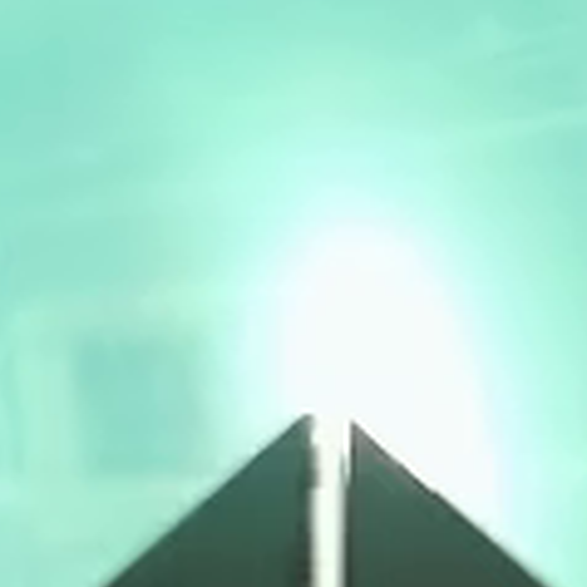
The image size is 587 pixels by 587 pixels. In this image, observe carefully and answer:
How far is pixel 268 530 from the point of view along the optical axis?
124 mm

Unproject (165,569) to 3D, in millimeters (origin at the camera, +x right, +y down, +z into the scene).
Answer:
(-13, 28, 114)

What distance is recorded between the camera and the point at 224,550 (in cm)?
11.8

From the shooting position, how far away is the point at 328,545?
151 millimetres

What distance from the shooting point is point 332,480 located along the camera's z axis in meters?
0.143

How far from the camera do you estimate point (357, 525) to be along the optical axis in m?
0.126

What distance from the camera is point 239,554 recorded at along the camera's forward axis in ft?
0.383

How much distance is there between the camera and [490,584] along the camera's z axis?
11.0cm

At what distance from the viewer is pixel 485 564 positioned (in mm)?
114

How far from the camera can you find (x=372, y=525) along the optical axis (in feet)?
0.409
